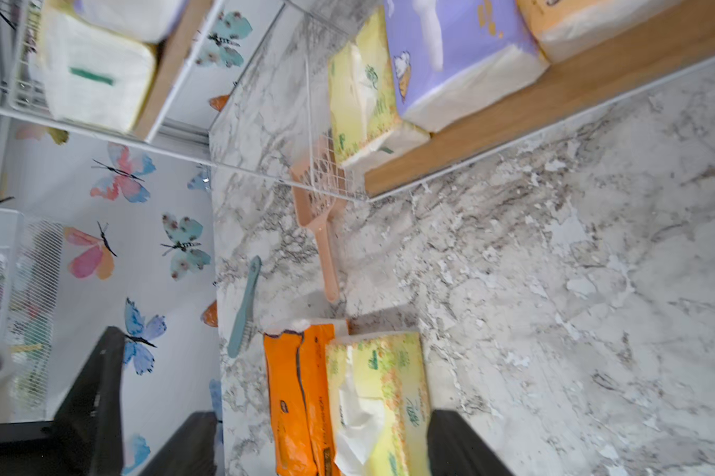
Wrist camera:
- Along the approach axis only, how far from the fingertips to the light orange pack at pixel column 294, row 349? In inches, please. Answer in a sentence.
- Along the tool axis, the light orange pack at pixel column 294, row 349 sits beyond the tool tip by 8.9 in.
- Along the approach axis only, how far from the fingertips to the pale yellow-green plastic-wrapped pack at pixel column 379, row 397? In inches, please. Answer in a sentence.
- Along the tool axis, the pale yellow-green plastic-wrapped pack at pixel column 379, row 397 sits beyond the tool tip by 5.9 in.
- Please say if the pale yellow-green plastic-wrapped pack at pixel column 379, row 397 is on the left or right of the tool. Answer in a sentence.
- The side of the gripper that the pale yellow-green plastic-wrapped pack at pixel column 379, row 397 is on is the right.
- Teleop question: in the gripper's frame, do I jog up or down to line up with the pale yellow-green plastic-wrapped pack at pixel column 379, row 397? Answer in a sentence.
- To aim directly at the pale yellow-green plastic-wrapped pack at pixel column 379, row 397, the end effector must shift, in its own frame, down.
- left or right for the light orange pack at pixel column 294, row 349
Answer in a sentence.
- Measured against the claw, the light orange pack at pixel column 294, row 349 lies left.
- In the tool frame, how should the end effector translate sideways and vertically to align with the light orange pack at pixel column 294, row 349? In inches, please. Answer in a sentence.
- Aligning the claw with the light orange pack at pixel column 294, row 349 in the end effector's frame takes 0.9 in to the left and 7.3 in down.
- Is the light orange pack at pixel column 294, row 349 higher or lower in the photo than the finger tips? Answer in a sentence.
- In the photo, the light orange pack at pixel column 294, row 349 appears higher than the finger tips.
